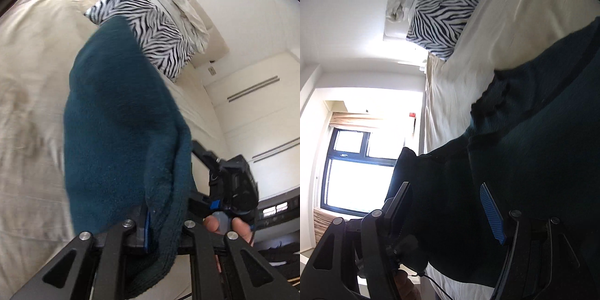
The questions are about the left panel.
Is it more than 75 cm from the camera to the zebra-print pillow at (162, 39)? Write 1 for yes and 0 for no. 0
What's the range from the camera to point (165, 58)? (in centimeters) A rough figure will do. 58 cm
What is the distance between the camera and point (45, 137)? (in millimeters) 157 mm
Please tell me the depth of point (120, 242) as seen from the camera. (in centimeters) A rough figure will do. 6 cm
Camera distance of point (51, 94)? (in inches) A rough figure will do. 7 in
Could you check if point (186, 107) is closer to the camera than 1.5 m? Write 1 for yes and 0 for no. 1
